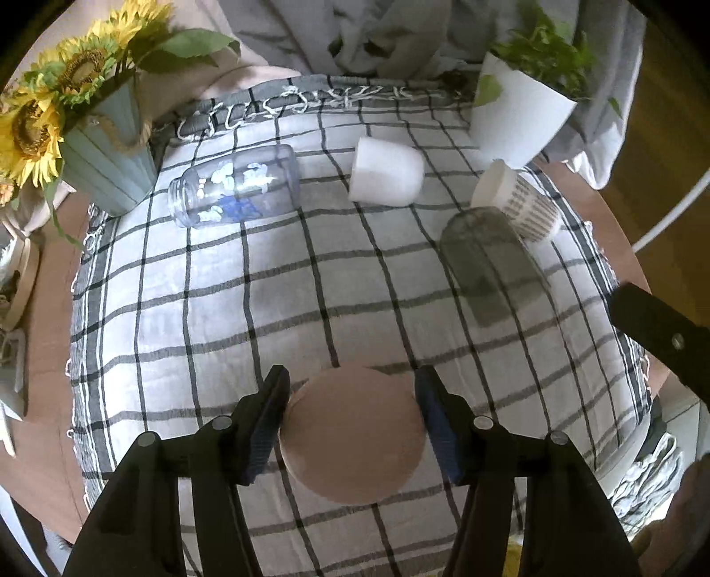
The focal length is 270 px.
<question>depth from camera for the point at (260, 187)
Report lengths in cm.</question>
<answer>Approximately 19.8 cm</answer>
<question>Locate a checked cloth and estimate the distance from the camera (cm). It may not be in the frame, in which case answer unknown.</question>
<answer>(222, 289), 21.6 cm</answer>
